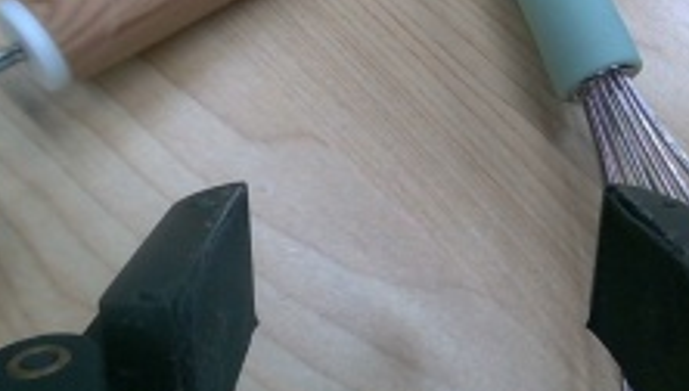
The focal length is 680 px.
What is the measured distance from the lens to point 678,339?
0.079 meters

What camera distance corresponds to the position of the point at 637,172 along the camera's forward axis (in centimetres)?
16.3

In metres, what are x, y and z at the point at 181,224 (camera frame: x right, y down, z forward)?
(-0.021, 0.004, 0.090)

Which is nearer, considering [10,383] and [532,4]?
[10,383]

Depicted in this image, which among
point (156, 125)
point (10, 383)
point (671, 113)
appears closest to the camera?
point (10, 383)

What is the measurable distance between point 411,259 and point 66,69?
0.086 m

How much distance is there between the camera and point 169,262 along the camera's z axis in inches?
3.12

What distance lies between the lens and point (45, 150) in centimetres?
15.7

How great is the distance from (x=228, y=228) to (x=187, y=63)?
8.8 cm

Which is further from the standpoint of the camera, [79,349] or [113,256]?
[113,256]

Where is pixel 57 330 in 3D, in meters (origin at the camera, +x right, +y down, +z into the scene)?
(-0.060, 0.029, 0.145)

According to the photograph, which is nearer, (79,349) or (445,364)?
(79,349)

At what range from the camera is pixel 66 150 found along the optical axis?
0.158 meters

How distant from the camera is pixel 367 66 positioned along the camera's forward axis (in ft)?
0.583

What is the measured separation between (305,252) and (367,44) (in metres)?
0.059

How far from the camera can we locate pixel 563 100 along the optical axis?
6.72 inches

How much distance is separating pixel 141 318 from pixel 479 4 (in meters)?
0.149

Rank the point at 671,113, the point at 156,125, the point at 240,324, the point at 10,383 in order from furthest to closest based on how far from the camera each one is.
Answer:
1. the point at 671,113
2. the point at 156,125
3. the point at 240,324
4. the point at 10,383

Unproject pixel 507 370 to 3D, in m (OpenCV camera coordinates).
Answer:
(0.039, 0.042, 0.158)

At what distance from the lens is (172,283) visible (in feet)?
0.243

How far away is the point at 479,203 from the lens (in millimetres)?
170

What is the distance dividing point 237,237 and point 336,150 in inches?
2.94

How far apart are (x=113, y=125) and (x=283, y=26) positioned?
0.050 meters
